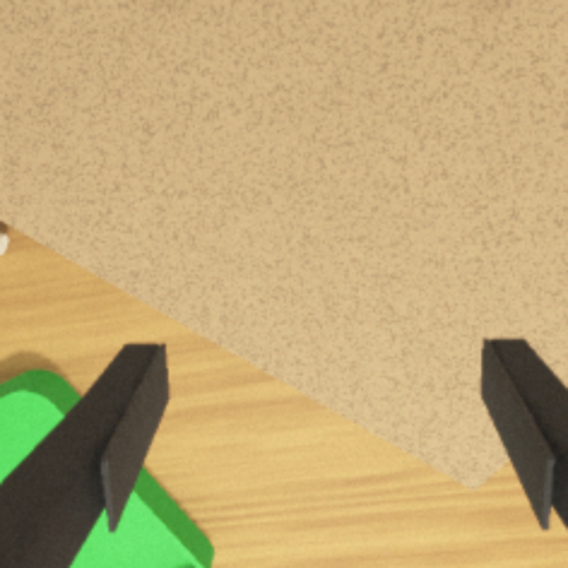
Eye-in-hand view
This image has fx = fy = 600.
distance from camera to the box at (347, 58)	17.0 cm
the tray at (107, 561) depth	35.5 cm
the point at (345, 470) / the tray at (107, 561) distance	14.3 cm
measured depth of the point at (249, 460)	31.1 cm
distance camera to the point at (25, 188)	20.4 cm
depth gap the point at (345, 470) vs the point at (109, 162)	11.3 cm
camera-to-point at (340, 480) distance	31.2 cm
